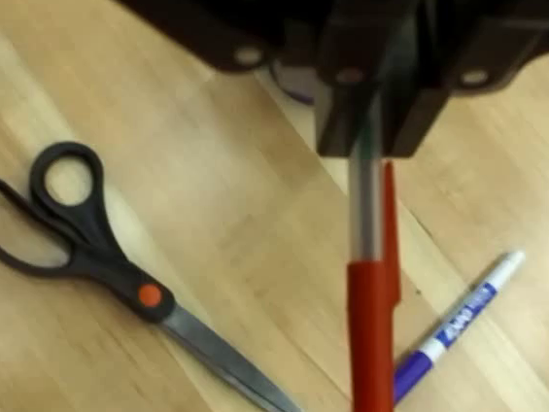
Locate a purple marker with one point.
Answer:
[457,324]

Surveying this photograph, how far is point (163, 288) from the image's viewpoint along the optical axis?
0.343 meters

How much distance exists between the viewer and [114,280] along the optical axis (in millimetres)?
336

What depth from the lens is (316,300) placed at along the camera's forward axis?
1.227ft

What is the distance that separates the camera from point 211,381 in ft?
1.166

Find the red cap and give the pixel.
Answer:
[371,362]

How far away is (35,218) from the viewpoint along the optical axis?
13.50 inches

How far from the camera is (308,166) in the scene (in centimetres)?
38.4
